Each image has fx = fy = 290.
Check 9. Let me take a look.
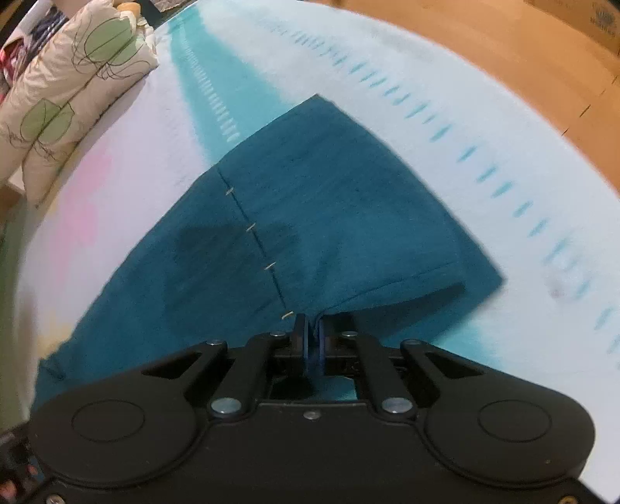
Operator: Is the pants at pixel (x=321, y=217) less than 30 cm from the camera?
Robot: Yes.
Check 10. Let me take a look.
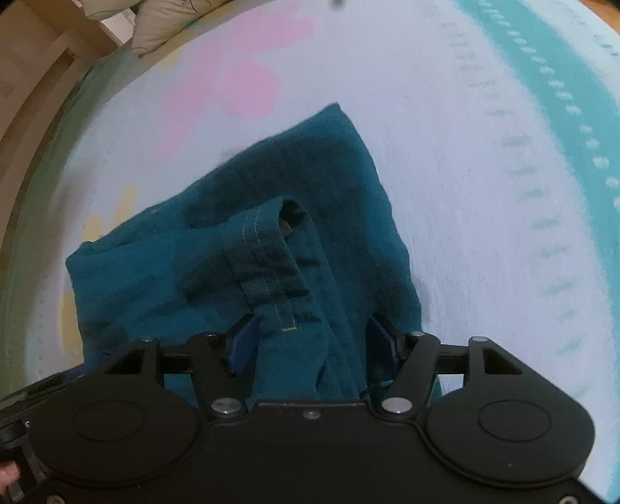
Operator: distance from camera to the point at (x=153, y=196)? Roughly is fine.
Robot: From the lens, the point at (x=153, y=196) is about 26 cm away.
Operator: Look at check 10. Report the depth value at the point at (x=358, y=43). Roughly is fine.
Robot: The camera is separated from the point at (x=358, y=43) by 23 cm.
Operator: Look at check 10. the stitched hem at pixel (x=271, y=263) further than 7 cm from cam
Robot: Yes.
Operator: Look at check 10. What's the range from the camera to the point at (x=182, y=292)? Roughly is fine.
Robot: The camera is separated from the point at (x=182, y=292) by 15 cm.
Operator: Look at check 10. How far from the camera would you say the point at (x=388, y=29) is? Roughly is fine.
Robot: The range from the camera to the point at (x=388, y=29) is 23 cm.
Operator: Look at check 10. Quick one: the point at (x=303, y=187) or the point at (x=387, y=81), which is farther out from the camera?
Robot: Between the point at (x=387, y=81) and the point at (x=303, y=187), the object deeper in the scene is the point at (x=387, y=81).
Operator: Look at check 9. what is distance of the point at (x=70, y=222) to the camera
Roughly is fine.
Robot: Measured from the camera, the point at (x=70, y=222) is 43 cm away.
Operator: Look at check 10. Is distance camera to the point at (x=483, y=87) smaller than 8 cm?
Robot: No.
